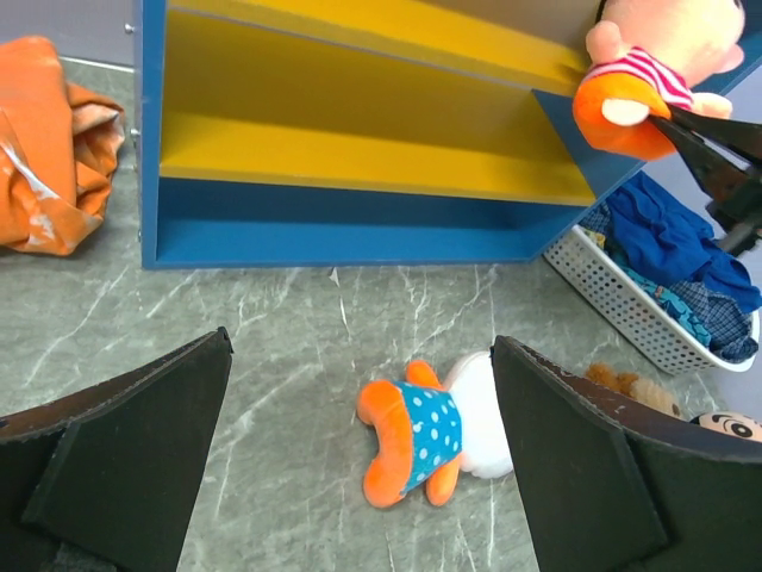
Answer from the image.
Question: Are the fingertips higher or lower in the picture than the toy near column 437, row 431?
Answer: In the picture, the fingertips appear higher than the toy near column 437, row 431.

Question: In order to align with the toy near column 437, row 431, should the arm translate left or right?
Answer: Right for the toy near column 437, row 431.

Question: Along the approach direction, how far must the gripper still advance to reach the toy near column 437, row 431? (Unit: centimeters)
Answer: Roughly 7.6 cm.

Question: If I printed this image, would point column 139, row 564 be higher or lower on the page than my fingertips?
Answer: In the image, point column 139, row 564 appears lower than the fingertips.

